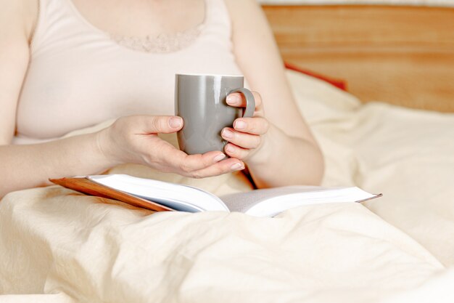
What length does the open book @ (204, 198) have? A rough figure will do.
Roughly 40 cm.
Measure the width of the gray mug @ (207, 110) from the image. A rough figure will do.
Approximately 10 cm.
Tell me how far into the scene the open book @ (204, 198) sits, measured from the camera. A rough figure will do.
Depth: 121 cm.
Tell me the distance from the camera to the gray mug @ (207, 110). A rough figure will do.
Looks like 124 cm.
